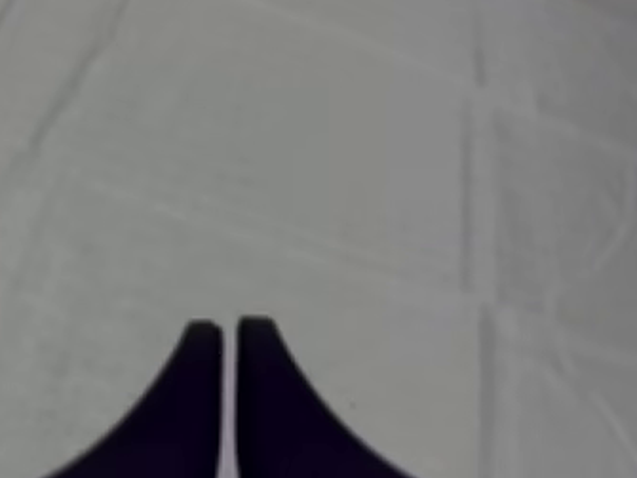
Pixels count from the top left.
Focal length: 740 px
Input: Not the pixel distance, the real one: how far is the spot at pixel (360, 187) from the spot at (257, 437)? I need it in centimetres.
Output: Just about 30.8cm.
Input: Check the photo: how much farther is the spot at pixel (360, 187) than the spot at (65, 395)? I need it in centimetres.
Output: 11.6cm.
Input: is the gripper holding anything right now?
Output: no, nothing held
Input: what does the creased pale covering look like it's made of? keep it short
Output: looks like fabric
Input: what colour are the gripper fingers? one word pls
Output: black
